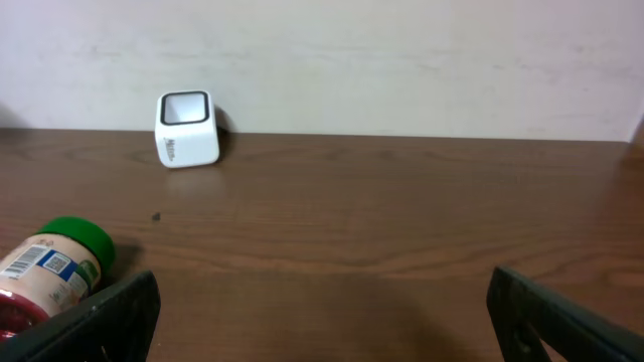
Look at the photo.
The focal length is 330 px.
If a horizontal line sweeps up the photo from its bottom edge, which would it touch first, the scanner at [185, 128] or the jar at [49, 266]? The jar
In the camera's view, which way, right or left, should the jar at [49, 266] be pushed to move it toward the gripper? Right
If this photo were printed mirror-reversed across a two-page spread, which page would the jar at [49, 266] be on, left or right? Right
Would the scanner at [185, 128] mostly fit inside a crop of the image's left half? Yes
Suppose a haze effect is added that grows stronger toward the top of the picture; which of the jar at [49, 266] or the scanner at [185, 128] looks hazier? The scanner
